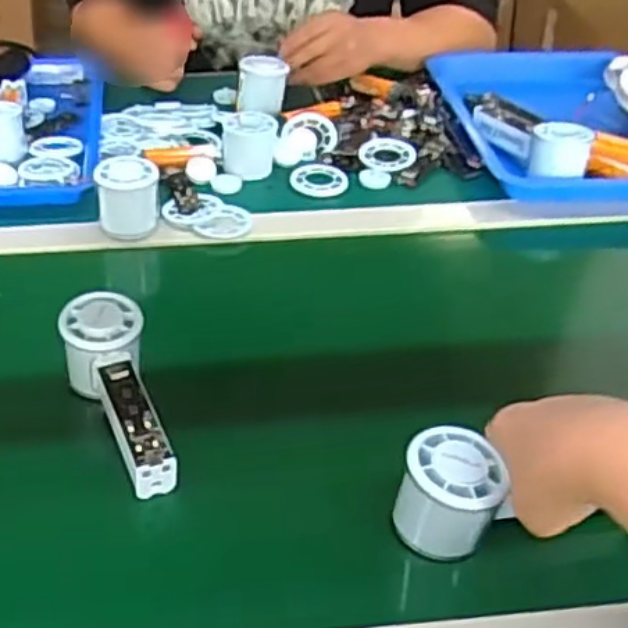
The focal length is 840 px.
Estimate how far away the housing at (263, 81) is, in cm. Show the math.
Opposite edges: (264, 55), (264, 113)
Physical size: about 6.5 cm
Size in pixels = 113 - 55 = 58 px
Depth = focal length * physical size / size in pixels = 840 * 6.5 / 58 = 94.1 cm
